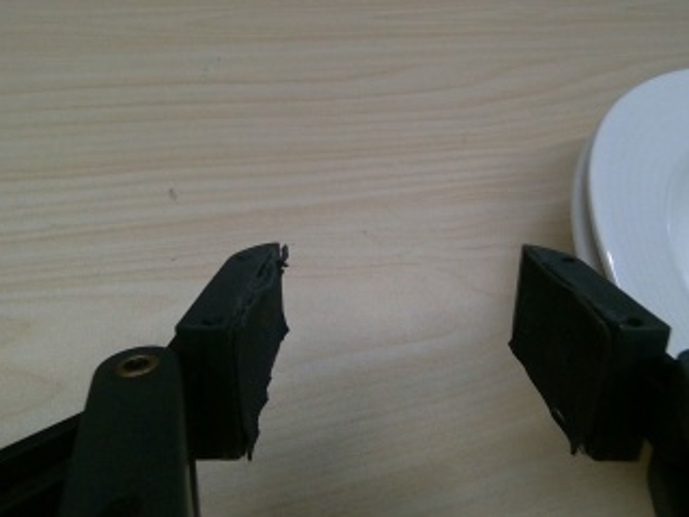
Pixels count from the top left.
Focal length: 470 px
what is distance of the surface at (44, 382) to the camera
130mm or so.
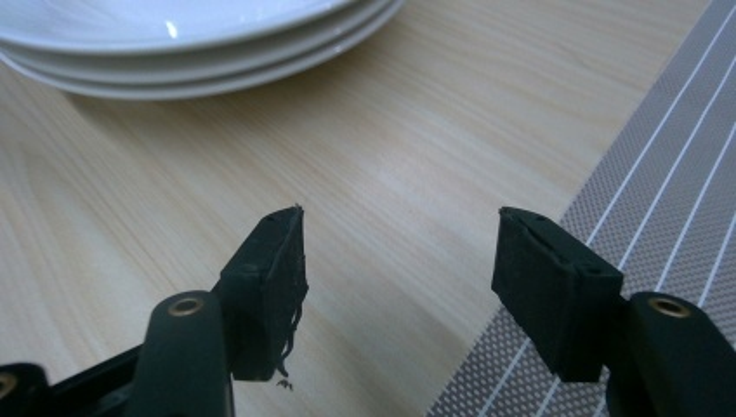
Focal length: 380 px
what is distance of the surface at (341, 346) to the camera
123mm or so.
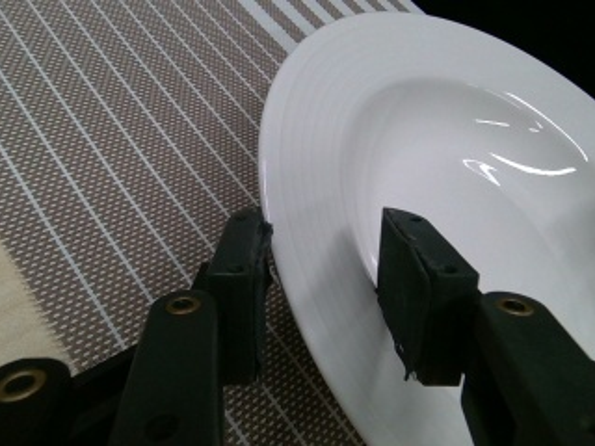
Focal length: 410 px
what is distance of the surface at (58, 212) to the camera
126mm or so.
